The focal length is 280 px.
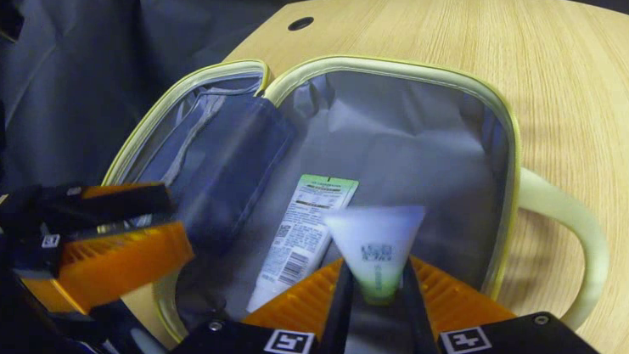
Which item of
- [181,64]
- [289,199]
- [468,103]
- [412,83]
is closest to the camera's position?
[468,103]

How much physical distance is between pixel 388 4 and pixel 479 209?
41.3cm

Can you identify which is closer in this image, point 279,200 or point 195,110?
point 279,200

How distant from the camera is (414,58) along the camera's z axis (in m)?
0.285

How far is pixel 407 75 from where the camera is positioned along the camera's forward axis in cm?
18.8

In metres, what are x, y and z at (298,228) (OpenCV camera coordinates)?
(-0.014, 0.046, 0.210)

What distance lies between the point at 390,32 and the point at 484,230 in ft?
1.064

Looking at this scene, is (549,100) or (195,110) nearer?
(549,100)

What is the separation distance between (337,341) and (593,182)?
236 mm

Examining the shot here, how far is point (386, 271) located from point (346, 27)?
0.412 m

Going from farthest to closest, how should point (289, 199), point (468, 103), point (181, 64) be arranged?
1. point (181, 64)
2. point (289, 199)
3. point (468, 103)

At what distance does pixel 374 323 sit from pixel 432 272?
68mm

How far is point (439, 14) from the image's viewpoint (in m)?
0.305

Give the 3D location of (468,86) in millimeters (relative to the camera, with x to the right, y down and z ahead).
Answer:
(106, -72, 158)

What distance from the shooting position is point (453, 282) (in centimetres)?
10.6

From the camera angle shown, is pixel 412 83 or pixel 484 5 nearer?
pixel 412 83

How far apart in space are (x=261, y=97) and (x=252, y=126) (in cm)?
3.4

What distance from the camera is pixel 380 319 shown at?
15.1 cm

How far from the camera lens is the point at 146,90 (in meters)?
0.674

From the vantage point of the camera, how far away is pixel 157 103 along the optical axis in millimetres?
341

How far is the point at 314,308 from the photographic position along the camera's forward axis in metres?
0.099

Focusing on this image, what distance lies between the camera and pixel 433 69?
6.63 inches

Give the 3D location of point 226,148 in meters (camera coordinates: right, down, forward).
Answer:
(-0.070, -0.023, 0.206)
